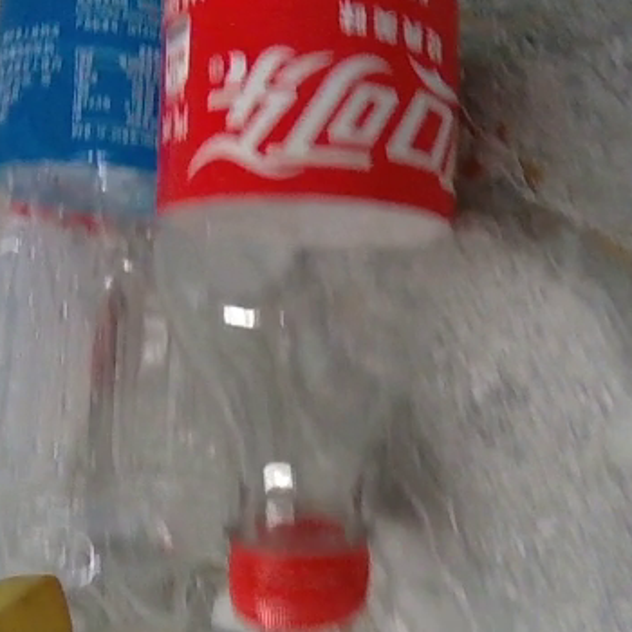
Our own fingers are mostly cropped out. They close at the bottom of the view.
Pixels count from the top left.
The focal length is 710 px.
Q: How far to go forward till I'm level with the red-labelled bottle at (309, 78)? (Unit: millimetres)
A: 60 mm
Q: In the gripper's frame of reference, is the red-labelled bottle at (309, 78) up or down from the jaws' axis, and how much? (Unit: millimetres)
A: 61 mm up
